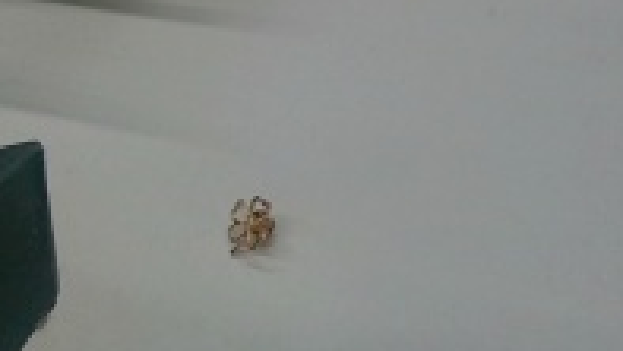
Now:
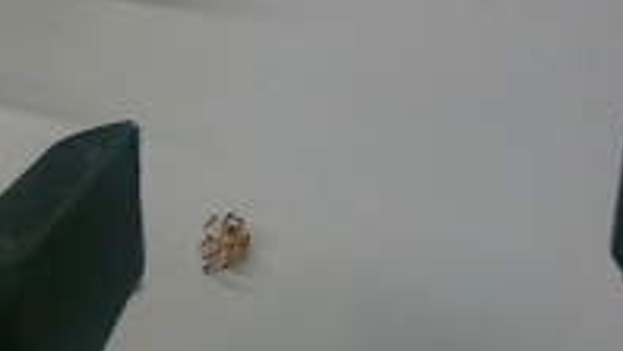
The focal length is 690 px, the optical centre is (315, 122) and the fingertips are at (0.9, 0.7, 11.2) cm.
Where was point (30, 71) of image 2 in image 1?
[64, 81]
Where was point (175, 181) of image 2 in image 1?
[203, 174]
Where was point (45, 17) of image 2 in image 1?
[79, 34]
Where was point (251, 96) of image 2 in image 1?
[273, 98]
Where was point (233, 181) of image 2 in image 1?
[257, 173]
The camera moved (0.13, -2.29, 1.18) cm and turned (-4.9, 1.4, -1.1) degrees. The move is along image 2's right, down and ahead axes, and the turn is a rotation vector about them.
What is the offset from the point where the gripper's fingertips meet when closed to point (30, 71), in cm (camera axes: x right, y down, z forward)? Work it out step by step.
Match in image 1: (64, 81)
Lens distortion: small
Without the rotation = (64, 81) rotated by (4.9, -1.4, 1.1) degrees = (44, 16)
Parallax in y = 16 - 71 = -55 px
Pixels from centre = 16 - 122 = -106 px
Depth = (focal length × move down - pixels from centre × move ahead) / parallax = (690 × (-2.29) - (-106) × 1.18) / (-55) = (-1580.1 - (-125.08)) / (-55) = -1455.02 / (-55) = 26.5 cm
Right of the camera = (x - centre x) × depth / focal length = (30 - 315) × 26.5 / 690 = -10.9 cm
Down from the camera = (y - centre y) × depth / focal length = (71 - 122) × 26.5 / 690 = -2.0 cm
Offset = (right, down, depth) - fingertips = (-10.9, -2.0, 26.5) - (0.9, 0.7, 11.2) = (-11.8, -2.7, 15.3) cm
Between the fingers? no
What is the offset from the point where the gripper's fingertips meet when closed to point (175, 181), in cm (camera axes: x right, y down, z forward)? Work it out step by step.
Match in image 1: (203, 174)
Lens distortion: small
Without the rotation = (203, 174) rotated by (4.9, -1.4, 1.1) degrees = (186, 113)
Parallax in y = 113 - 181 = -68 px
Pixels from centre = 113 - 122 = -9 px
Depth = (focal length × move down - pixels from centre × move ahead) / parallax = (690 × (-2.29) - (-9) × 1.18) / (-68) = (-1580.1 - (-10.62)) / (-68) = -1569.48 / (-68) = 23.1 cm
Right of the camera = (x - centre x) × depth / focal length = (175 - 315) × 23.1 / 690 = -4.7 cm
Down from the camera = (y - centre y) × depth / focal length = (181 - 122) × 23.1 / 690 = 2.0 cm
Offset = (right, down, depth) - fingertips = (-4.7, 2.0, 23.1) - (0.9, 0.7, 11.2) = (-5.6, 1.3, 11.9) cm
Between the fingers? no
